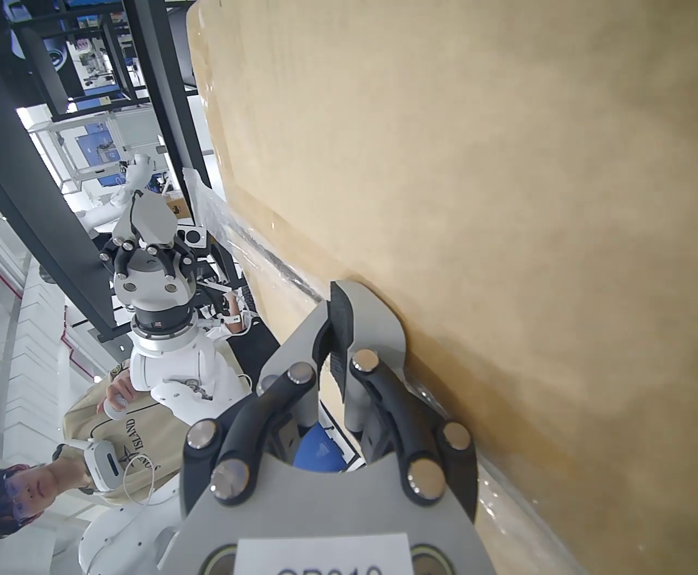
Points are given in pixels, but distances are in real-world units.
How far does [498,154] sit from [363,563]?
8.5 centimetres

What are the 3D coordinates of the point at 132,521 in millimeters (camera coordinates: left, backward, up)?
(353, -399, -400)

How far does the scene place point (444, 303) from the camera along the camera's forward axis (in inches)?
3.37

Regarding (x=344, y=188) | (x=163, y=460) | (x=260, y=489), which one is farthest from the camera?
(x=163, y=460)

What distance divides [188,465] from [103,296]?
0.821 meters

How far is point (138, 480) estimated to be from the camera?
765 millimetres

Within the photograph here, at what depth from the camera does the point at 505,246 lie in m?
0.063

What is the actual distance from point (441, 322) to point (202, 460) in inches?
3.12

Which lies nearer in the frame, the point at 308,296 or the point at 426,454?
the point at 426,454

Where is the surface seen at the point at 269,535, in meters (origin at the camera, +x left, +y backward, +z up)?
(0.014, -0.048, -0.049)

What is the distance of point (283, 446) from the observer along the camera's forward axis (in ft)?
0.250

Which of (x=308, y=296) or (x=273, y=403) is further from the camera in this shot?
(x=308, y=296)

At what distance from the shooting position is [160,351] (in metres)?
0.309

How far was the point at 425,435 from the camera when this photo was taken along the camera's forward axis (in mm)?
65

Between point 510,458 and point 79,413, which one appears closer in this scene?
point 510,458

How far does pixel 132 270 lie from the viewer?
25.4 cm

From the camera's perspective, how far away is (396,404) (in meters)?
0.071

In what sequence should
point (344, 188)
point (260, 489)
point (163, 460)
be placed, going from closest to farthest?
point (260, 489)
point (344, 188)
point (163, 460)

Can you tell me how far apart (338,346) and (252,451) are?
52 mm

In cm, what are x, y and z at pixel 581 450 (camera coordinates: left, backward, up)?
(-6.4, -6.5, -4.5)

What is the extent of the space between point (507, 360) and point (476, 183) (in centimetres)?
5.0

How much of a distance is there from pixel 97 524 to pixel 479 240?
0.673 m

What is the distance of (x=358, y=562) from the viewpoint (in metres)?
0.044
